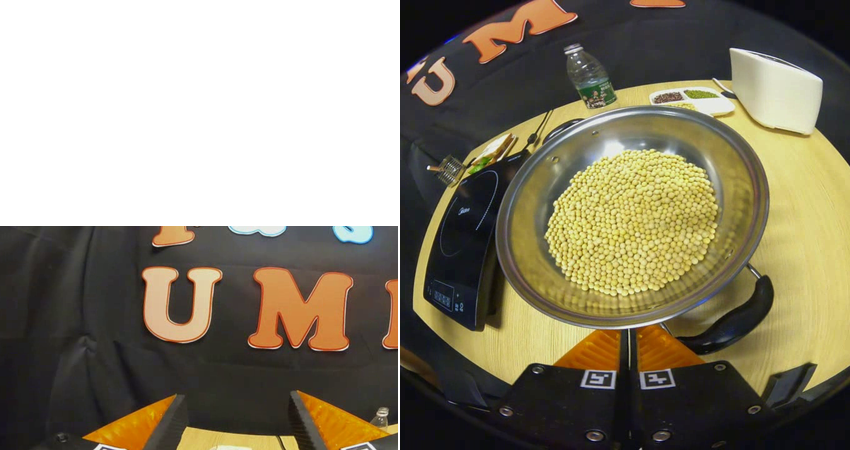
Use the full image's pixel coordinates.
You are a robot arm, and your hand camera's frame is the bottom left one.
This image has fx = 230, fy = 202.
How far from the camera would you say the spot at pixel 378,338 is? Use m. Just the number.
0.575

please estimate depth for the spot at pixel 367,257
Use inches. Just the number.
22.4

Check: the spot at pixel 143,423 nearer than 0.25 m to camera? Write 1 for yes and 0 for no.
1

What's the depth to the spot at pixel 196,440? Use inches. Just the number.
25.7

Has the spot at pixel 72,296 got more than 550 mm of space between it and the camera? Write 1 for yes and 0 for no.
1

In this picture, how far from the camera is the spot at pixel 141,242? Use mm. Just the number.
815

